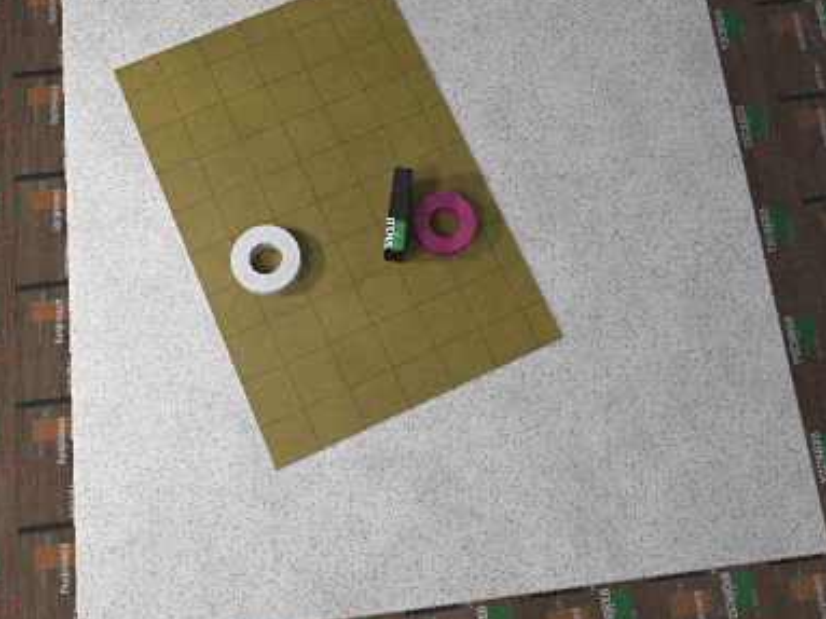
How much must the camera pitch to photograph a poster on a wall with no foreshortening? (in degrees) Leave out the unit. 80
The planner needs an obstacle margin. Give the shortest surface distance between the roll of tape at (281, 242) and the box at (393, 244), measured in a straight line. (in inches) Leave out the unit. 3.2
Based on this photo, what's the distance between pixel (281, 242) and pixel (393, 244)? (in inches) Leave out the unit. 4.5
